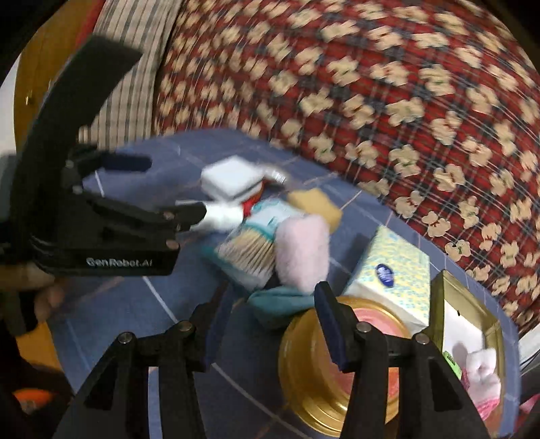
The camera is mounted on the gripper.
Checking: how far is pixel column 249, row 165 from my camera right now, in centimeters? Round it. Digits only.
24
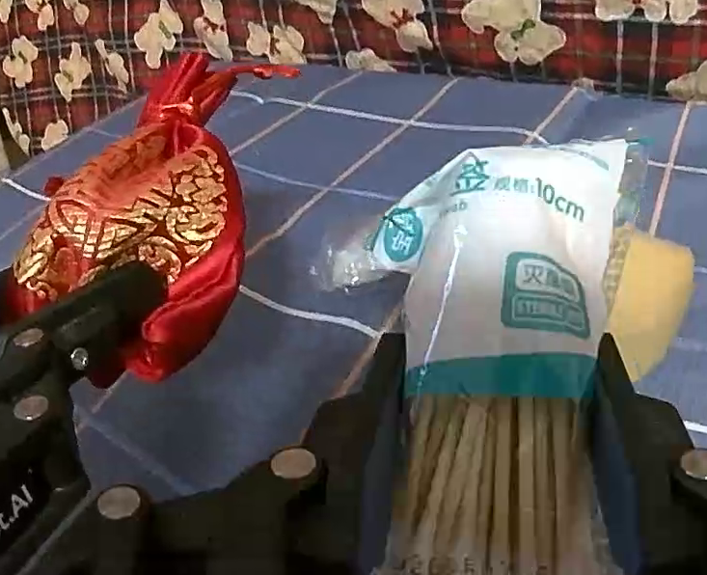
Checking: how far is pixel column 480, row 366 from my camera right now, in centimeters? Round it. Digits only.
10
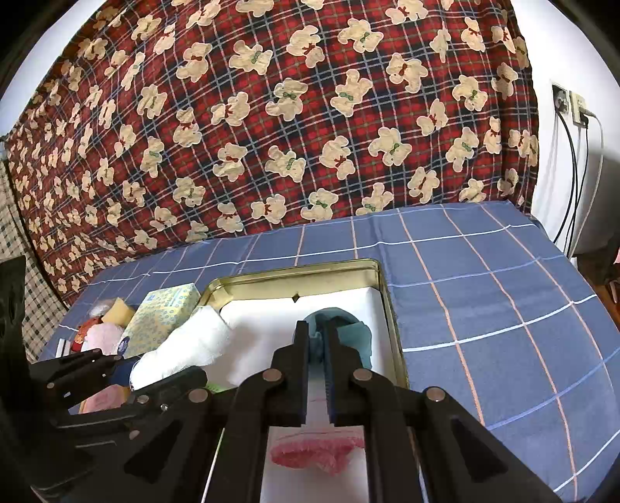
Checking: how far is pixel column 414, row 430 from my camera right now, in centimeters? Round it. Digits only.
6
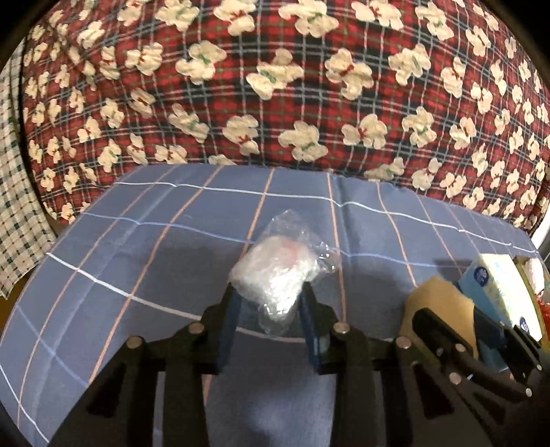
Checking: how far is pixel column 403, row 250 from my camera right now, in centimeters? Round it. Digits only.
21
